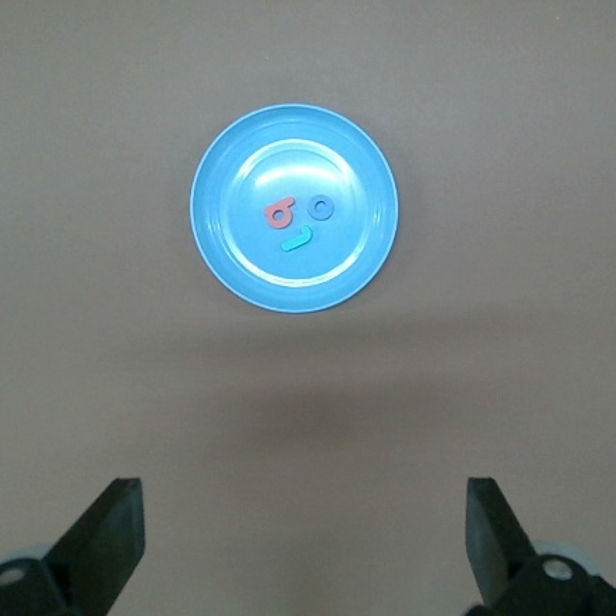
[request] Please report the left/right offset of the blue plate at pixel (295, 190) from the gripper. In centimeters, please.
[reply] left: 3.6
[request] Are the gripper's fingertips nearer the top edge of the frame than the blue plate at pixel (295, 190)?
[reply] No.
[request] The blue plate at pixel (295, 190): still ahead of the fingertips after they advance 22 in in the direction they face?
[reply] No.
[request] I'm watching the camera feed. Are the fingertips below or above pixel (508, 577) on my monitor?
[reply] Above.
